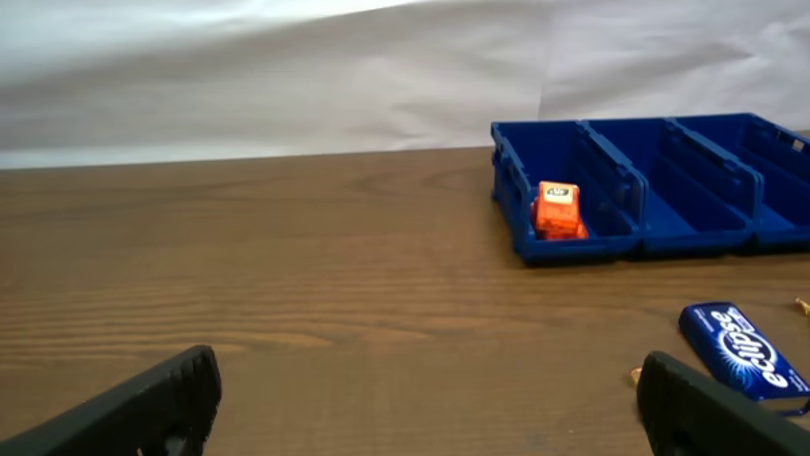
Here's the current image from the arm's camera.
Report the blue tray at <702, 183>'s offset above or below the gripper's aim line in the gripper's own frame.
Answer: Down 8.5 centimetres.
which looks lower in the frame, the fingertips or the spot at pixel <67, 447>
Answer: The spot at pixel <67, 447>.
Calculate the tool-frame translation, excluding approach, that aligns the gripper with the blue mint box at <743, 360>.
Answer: Right 19.5 centimetres, down 12.8 centimetres.
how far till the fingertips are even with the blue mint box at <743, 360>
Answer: Roughly 14.4 centimetres.
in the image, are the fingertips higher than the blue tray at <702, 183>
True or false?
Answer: False.
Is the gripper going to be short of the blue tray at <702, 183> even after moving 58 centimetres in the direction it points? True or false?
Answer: false
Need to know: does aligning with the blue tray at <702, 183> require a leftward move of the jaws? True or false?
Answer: false
